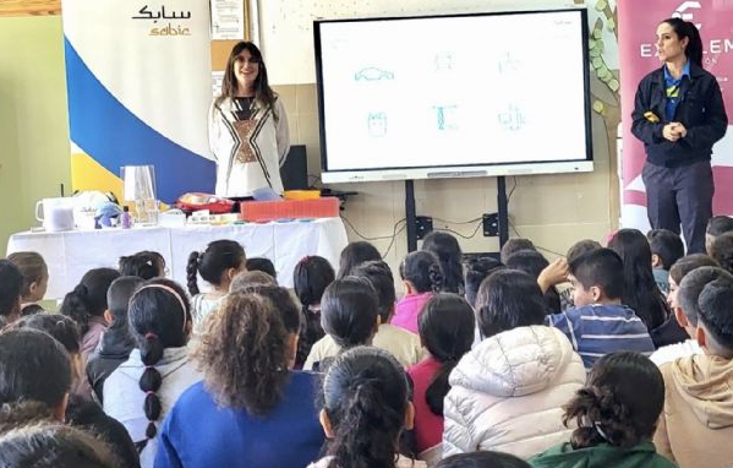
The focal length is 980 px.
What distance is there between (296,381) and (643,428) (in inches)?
24.3

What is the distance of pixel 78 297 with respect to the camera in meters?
2.87

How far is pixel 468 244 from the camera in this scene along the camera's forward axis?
6.29 m

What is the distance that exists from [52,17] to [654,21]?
4.11m

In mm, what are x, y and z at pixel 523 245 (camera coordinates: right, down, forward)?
(591, 44, 3706)

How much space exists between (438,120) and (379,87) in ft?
1.36

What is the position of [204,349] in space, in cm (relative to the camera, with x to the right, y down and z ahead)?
(-30, 21, 181)

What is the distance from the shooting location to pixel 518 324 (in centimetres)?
224

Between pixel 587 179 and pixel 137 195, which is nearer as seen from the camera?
pixel 137 195

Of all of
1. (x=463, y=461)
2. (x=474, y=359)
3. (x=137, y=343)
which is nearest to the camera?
(x=463, y=461)

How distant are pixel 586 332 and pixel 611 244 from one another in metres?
0.85

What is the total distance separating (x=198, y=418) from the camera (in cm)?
176

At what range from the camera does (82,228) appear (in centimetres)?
429

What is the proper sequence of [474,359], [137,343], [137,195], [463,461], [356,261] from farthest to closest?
[137,195] > [356,261] > [137,343] > [474,359] > [463,461]

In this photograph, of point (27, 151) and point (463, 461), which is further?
point (27, 151)

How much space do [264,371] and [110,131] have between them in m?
4.65

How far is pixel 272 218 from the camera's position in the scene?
4.26m

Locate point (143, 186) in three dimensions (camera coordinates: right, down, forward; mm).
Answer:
(-1001, -212, 4402)

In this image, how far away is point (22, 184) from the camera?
6.96 metres

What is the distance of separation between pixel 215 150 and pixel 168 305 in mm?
2745

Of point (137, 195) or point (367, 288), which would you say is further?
point (137, 195)

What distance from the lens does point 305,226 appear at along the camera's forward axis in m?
4.15

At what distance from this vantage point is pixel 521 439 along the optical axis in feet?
5.76
